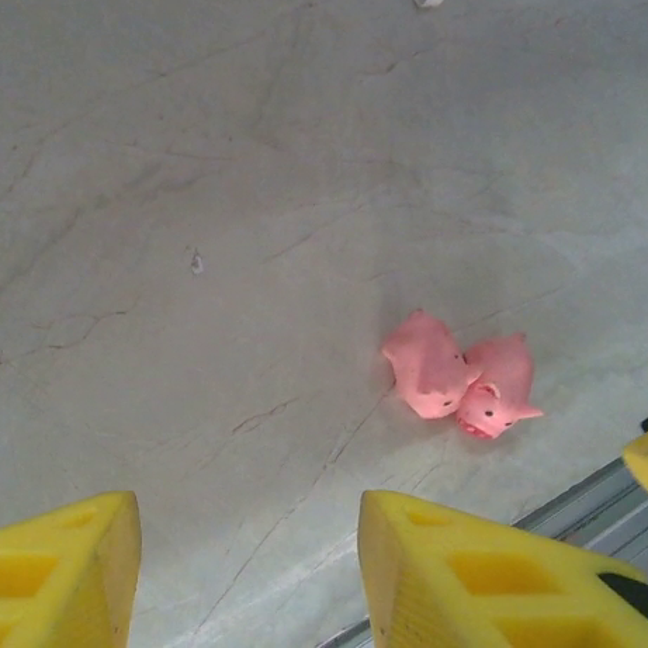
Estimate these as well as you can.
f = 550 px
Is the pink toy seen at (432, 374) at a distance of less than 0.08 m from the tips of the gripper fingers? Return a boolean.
False
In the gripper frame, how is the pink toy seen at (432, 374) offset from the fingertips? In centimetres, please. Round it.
Move 8 cm to the right, 5 cm down and 13 cm forward.
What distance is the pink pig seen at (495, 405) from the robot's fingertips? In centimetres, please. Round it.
My estimate: 18 cm.
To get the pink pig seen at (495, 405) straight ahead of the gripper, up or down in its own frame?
In the end effector's frame, the vertical direction toward the pink pig seen at (495, 405) is down.
